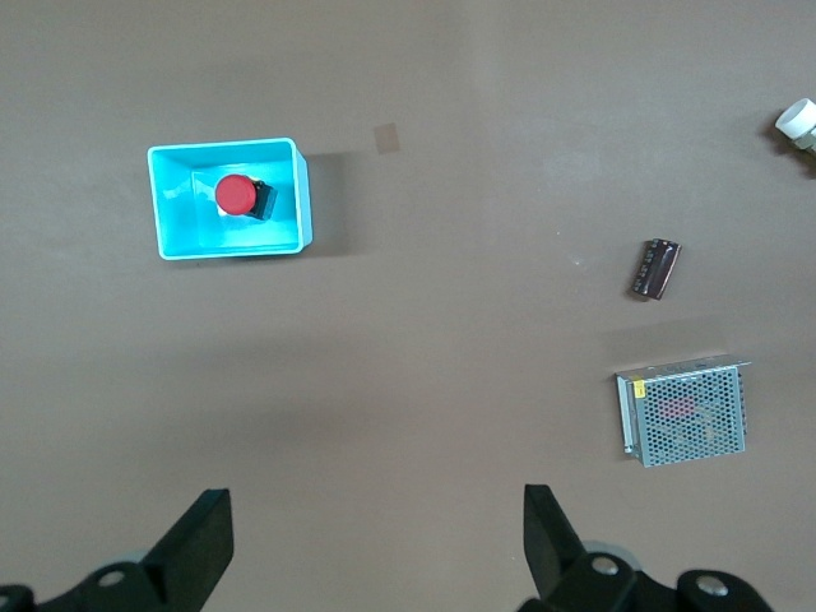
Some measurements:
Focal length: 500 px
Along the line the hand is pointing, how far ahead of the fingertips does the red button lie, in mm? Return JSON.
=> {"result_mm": 317}
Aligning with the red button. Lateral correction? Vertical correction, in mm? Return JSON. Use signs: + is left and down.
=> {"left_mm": 157, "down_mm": -146}
